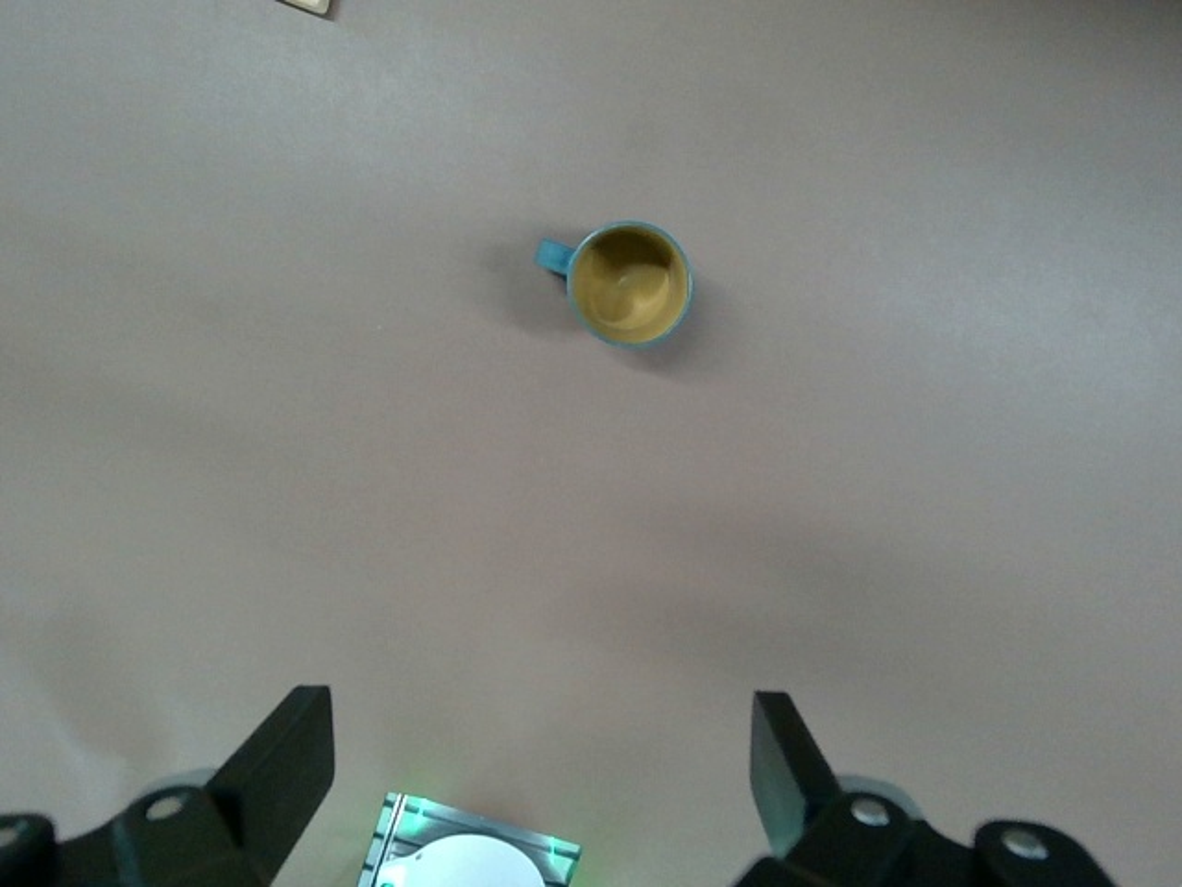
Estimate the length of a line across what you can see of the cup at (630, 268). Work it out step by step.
Real size ≈ 8.0 cm
Opposite edges: (577, 310), (670, 237)
Size in the image = √((670 − 577)² + (310 − 237)²) = 118 px
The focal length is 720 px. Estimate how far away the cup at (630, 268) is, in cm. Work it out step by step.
Depth = focal length × real size ÷ size in the image = 720 × 8.0 ÷ 118 = 48.8 cm
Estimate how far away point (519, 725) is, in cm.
65.7
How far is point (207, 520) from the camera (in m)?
0.610
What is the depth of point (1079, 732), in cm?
65.5
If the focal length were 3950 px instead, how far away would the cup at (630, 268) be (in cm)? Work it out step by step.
Depth = focal length × real size ÷ size in the image = 3950 × 8.0 ÷ 118 = 267.8 cm
